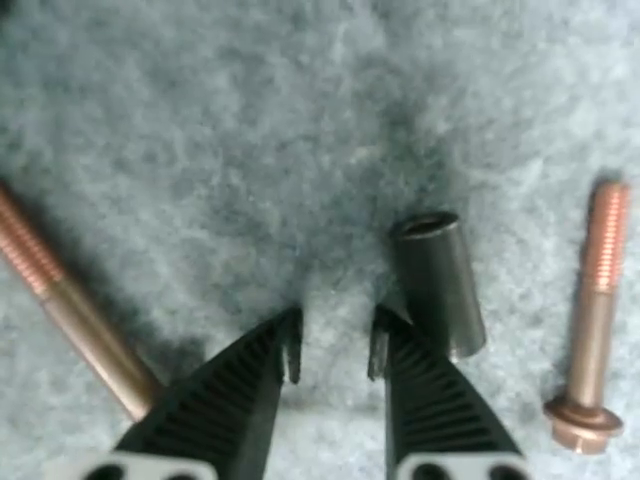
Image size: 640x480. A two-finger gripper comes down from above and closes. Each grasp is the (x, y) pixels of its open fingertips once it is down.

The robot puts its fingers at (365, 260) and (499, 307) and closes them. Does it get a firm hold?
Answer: No

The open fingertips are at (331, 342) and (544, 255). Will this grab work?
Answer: Yes

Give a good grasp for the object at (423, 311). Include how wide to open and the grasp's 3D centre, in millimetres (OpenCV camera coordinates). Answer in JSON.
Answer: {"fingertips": [[363, 312], [505, 258]], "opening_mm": 39, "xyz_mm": [26, 11, 115]}

